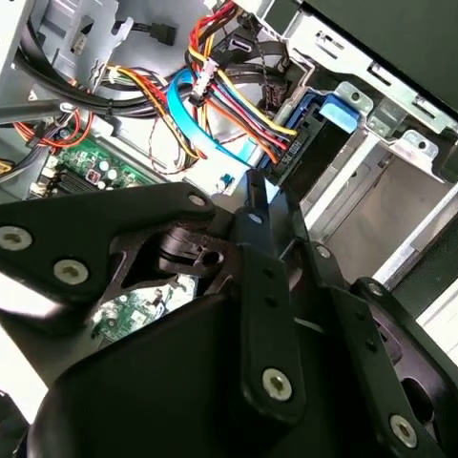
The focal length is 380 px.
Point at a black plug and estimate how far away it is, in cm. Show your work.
Position in the image: (161, 32)
Edges: (150, 30), (175, 37)
Size in pixels = √((175 - 150)² + (37 - 30)²) = 26 px
Physical size ≈ 2.0 cm
Distance from the camera = focal length × physical size / size in pixels = 380 × 2.0 / 26 = 29.2 cm
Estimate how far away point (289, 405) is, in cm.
6.3
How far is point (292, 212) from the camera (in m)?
0.143
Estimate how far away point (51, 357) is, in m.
0.066
